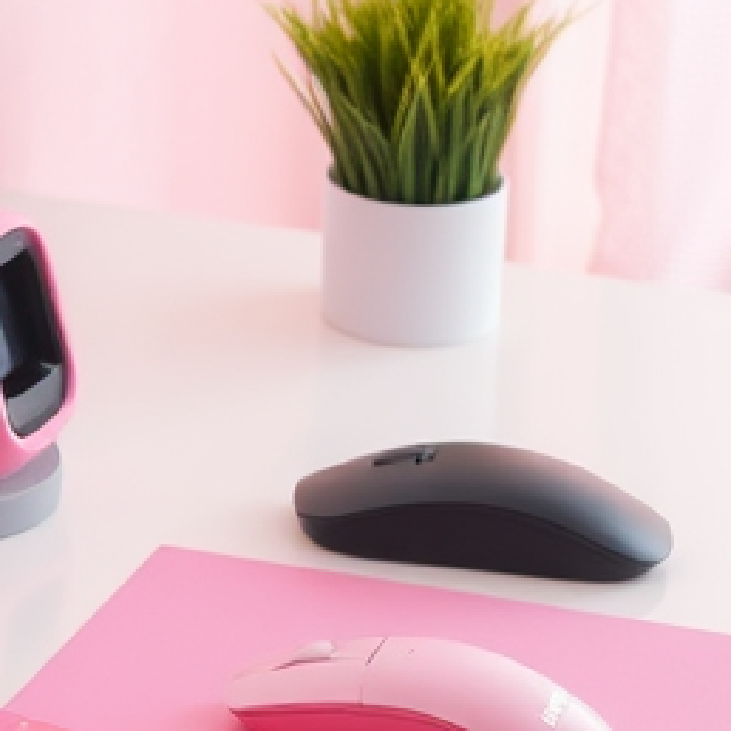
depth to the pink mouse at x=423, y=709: 4 feet.
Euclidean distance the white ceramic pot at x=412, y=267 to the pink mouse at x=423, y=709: 1 foot.
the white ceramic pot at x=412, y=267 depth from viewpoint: 5 feet.
